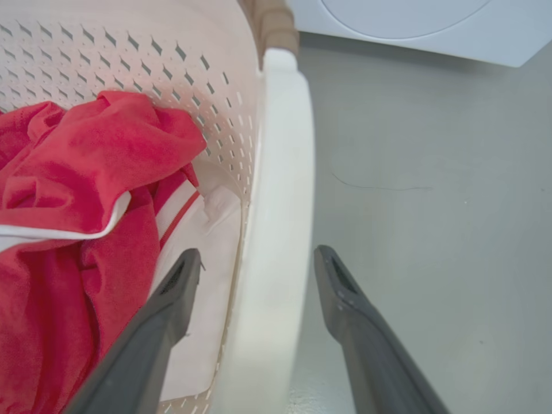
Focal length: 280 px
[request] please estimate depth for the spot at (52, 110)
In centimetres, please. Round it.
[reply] 18 cm
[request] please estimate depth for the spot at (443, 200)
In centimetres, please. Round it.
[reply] 23 cm
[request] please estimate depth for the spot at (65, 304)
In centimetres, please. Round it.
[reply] 13 cm
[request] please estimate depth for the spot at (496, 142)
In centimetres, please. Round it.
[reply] 24 cm
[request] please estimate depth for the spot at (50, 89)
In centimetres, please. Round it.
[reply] 17 cm
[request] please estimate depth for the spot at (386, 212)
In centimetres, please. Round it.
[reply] 23 cm
